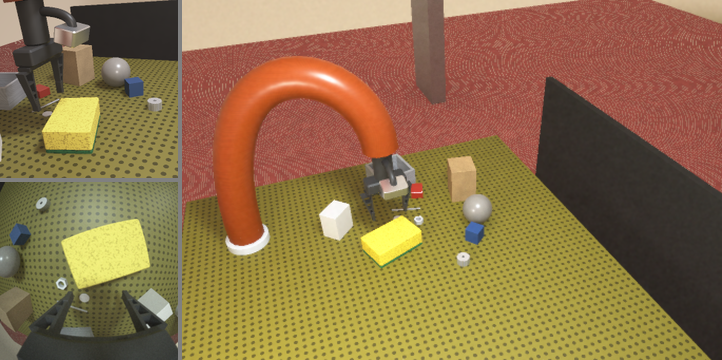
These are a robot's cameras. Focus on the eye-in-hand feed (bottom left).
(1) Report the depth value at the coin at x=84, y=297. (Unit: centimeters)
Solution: It's roughly 16.8 cm from the lens.
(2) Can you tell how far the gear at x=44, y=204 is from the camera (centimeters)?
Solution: 11.7 cm from the camera.
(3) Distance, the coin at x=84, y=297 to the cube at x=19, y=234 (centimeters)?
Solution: My estimate is 17.8 cm.
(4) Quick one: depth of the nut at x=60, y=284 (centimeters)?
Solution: About 16.4 cm from the camera.
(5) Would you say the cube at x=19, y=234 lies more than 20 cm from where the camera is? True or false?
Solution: False.
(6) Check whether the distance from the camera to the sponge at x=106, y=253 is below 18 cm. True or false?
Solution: True.
